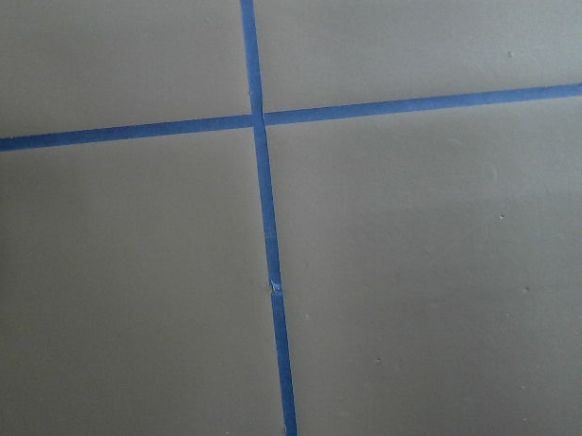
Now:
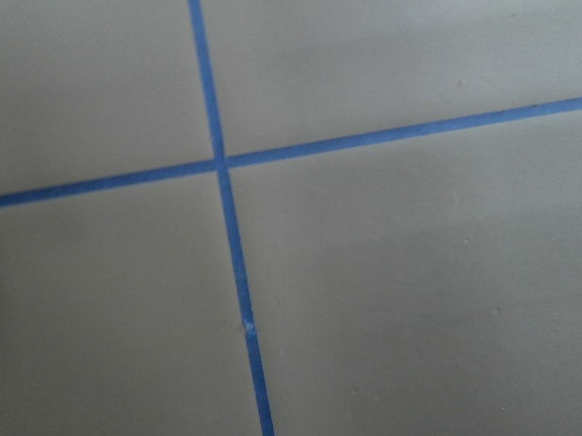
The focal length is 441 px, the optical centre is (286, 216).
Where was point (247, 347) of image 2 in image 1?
[272, 308]
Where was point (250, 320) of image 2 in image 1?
[277, 281]
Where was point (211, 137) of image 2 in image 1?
[251, 92]
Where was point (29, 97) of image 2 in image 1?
[67, 36]
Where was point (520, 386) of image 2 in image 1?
[542, 366]
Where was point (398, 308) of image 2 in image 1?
[427, 280]
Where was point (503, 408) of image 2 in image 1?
[523, 388]
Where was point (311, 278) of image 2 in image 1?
[341, 243]
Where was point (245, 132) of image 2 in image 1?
[286, 89]
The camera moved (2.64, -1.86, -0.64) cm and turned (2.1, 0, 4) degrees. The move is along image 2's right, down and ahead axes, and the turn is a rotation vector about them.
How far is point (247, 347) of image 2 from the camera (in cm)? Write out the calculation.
In image 1: (272, 308)
Lens distortion: small
Without the rotation = (272, 308) rotated by (-2.1, 0, -4) degrees = (279, 326)
Shift in x = 279 − 247 = 32 px
Pixels from centre = 279 − 286 = -7 px
Depth = (focal length × move right − pixels from centre × move ahead) / shift = (441 × 2.64 − (-7) × (-0.64)) / 32 = (1164.24 − 4.48) / 32 = 1159.76 / 32 = 36.2 cm
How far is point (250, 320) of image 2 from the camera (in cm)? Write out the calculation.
In image 1: (277, 281)
Lens distortion: small
Without the rotation = (277, 281) rotated by (-2.1, 0, -4) degrees = (282, 298)
Shift in x = 282 − 250 = 32 px
Pixels from centre = 282 − 286 = -4 px
Depth = (focal length × move right − pixels from centre × move ahead) / shift = (441 × 2.64 − (-4) × (-0.64)) / 32 = (1164.24 − 2.56) / 32 = 1161.68 / 32 = 36.3 cm
